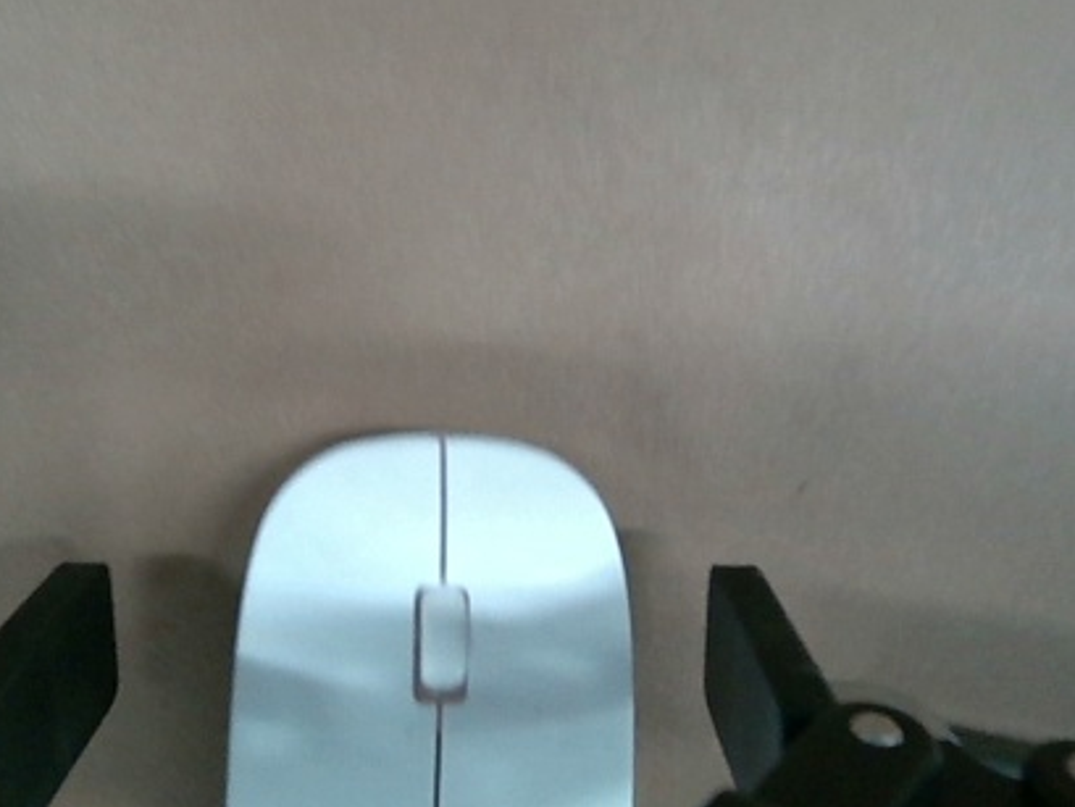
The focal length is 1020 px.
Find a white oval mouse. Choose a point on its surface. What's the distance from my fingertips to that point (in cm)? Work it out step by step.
Where the fingertips would meet: at (414, 680), depth ≈ 16.4 cm
White oval mouse: at (432, 690), depth ≈ 13.5 cm
Forward = object depth - fingertip depth = 13.5 - 16.4 = -2.9 cm
Right of the fingertips ≈ 0.4 cm
Down from the fingertips ≈ -1.0 cm
Straight-line distance = √(forward² + right² + down²) = √((-2.9)² + 0.4² + (-1.0)²) = 3.1 cm
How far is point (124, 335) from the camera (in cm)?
15.1
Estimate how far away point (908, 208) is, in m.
0.162
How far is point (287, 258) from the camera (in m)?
0.153
